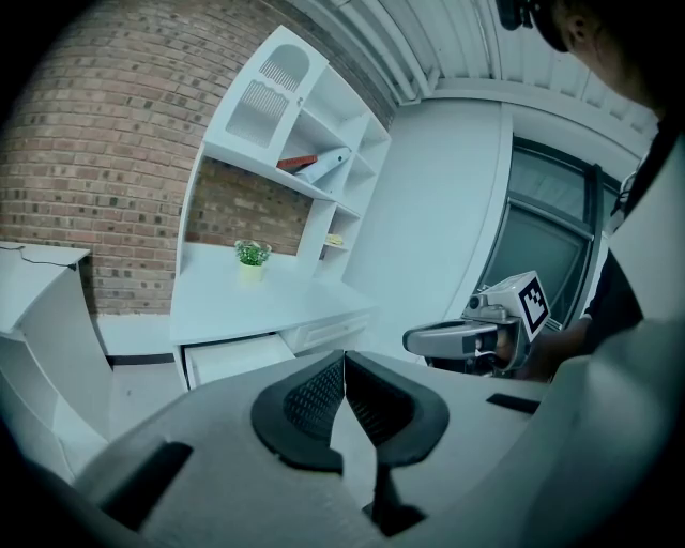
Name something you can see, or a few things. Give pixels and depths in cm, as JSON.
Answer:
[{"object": "open drawer", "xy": [231, 358], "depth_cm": 47.3}]

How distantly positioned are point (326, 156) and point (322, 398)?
0.986m

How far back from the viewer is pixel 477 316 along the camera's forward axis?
0.571 ft

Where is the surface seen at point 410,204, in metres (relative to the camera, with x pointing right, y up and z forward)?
(0.544, 0.527, 1.191)

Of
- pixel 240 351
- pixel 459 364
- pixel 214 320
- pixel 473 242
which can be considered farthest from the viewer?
pixel 473 242

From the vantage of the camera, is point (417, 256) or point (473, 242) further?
point (417, 256)

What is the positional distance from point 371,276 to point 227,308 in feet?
3.680

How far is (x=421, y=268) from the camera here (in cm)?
113.0

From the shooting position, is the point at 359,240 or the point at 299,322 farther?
the point at 359,240

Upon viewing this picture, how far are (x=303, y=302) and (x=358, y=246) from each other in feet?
3.020

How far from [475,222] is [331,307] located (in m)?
1.097

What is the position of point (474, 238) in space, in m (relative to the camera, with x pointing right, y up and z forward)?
(0.891, 0.219, 0.904)

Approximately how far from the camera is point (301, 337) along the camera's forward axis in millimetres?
591

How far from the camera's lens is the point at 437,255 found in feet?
3.483

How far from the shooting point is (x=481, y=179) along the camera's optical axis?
33.54 inches

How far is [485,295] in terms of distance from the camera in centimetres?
17.4

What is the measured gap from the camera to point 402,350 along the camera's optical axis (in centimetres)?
117.6

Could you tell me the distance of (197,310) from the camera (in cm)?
38.2
